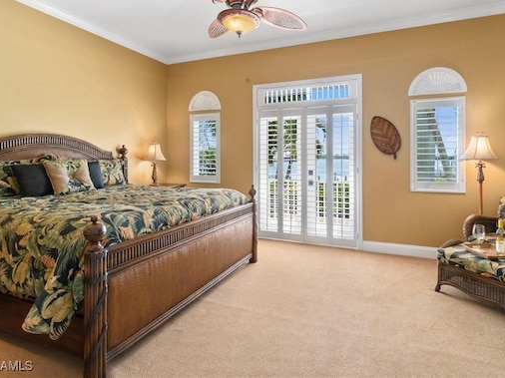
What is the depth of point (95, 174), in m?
3.76
